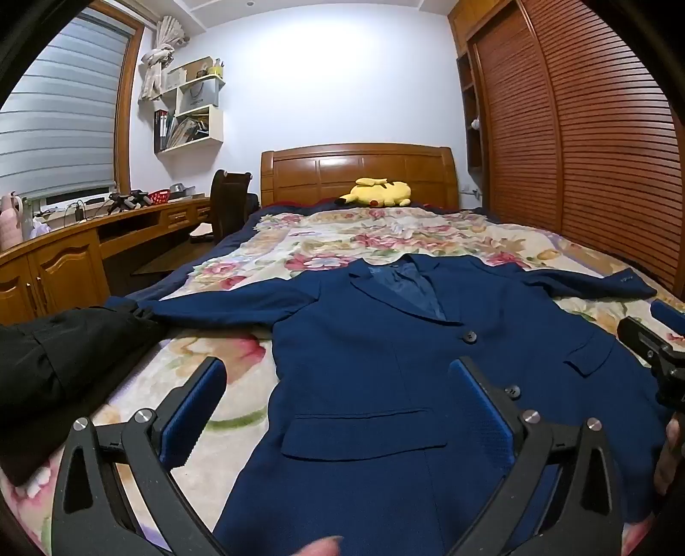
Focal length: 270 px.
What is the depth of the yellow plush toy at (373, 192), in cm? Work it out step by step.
Physical size: about 38.5 cm
Edge pixels: (350, 191), (410, 194)
Apparent size = sqrt((410 - 350)^2 + (194 - 191)^2) = 60 px
Distance from the camera = focal length * physical size / apparent size = 270 * 38.5 / 60 = 173.2 cm
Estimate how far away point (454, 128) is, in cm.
167.0
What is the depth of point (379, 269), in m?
0.606
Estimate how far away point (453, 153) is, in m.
1.746
